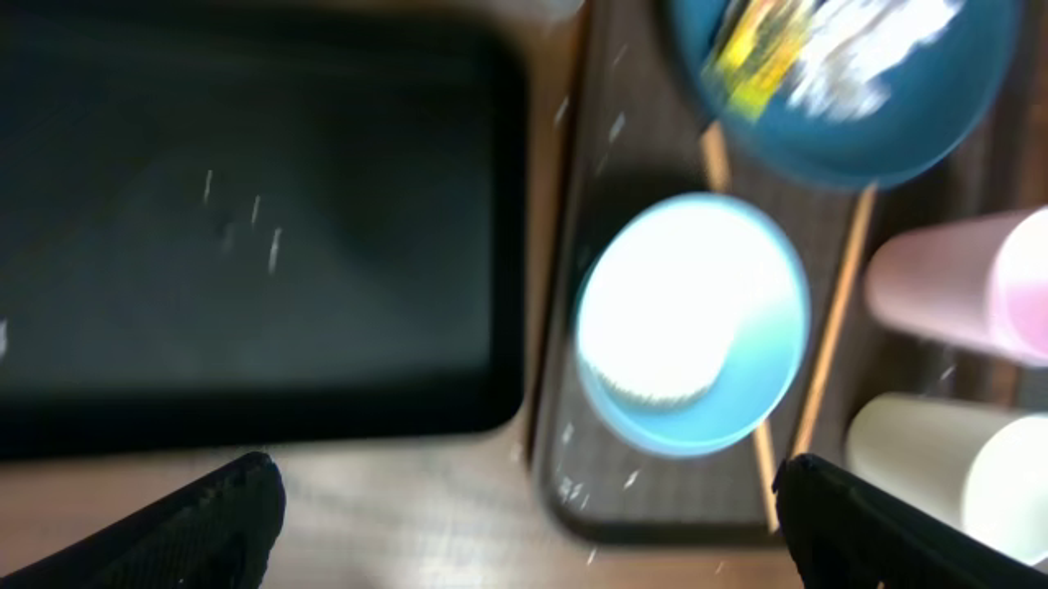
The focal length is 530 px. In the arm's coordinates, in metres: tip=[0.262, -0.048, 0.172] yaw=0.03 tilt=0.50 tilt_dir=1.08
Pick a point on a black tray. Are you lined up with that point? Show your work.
Black tray: pixel (315, 108)
Where the gripper would land: (434, 351)
Error right in the image ≈ -0.056 m
Error up in the image ≈ 0.117 m
Image right, in the arm's axes = (cos(yaw), sin(yaw)) = (cos(0.03), sin(0.03)) = (1.000, 0.030)
Image up, in the arm's axes = (-sin(yaw), cos(yaw)) = (-0.030, 1.000)
Move = error right * image right + error up * image up = -0.056 * (1.000, 0.030) + 0.117 * (-0.030, 1.000) = (-0.060, 0.115) m
New position = tip + move = (0.262, -0.048) + (-0.060, 0.115) = (0.202, 0.067) m
Length of the move = sqrt((-0.060)^2 + 0.115^2) = 0.130 m
Lined up (within 0.02 m)? 0.130 >= 0.02, so no
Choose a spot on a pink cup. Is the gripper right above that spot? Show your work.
Pink cup: pixel (958, 272)
Where the gripper would land: (434, 351)
Error right in the image ≈ 0.253 m
Error up in the image ≈ 0.042 m
Image right, in the arm's axes = (cos(yaw), sin(yaw)) = (cos(0.03), sin(0.03)) = (1.000, 0.030)
Image up, in the arm's axes = (-sin(yaw), cos(yaw)) = (-0.030, 1.000)
Move = error right * image right + error up * image up = 0.253 * (1.000, 0.030) + 0.042 * (-0.030, 1.000) = (0.252, 0.050) m
New position = tip + move = (0.262, -0.048) + (0.252, 0.050) = (0.514, 0.002) m
Length of the move = sqrt(0.252^2 + 0.050^2) = 0.257 m
Lined up (within 0.02 m)? 0.257 >= 0.02, so no
